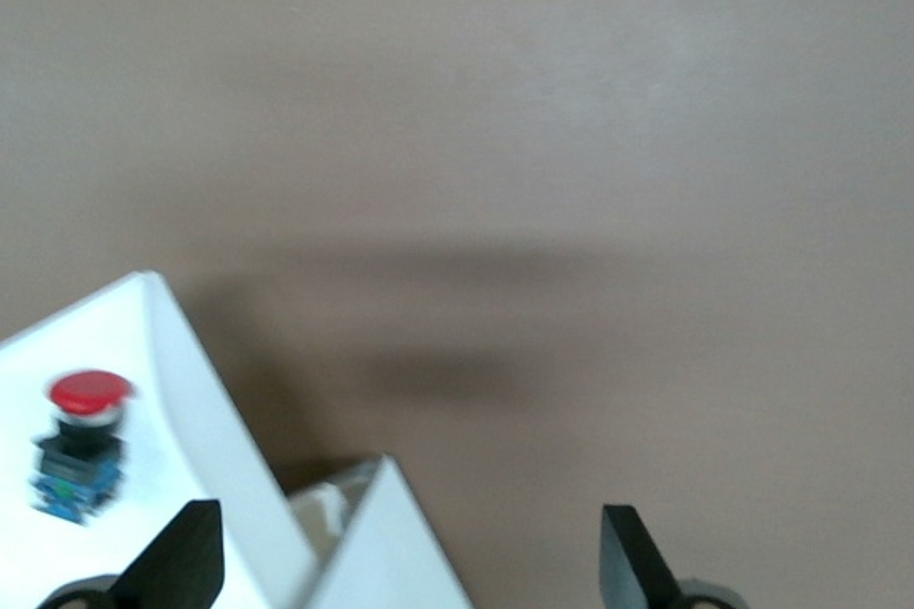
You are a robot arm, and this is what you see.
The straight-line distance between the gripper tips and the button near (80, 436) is twenty-seven centimetres.
